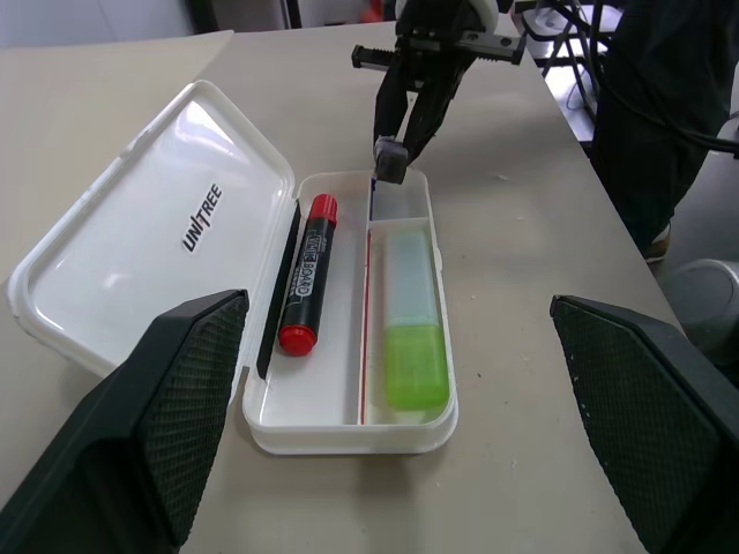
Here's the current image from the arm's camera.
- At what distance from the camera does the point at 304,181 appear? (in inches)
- 12.1 inches.
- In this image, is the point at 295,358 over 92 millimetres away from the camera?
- Yes.
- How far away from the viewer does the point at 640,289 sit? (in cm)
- 23.1 centimetres.
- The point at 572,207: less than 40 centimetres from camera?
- Yes.
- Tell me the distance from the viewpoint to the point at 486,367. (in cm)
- 19.3 centimetres.
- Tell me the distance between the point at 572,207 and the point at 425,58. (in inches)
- 5.0 inches.
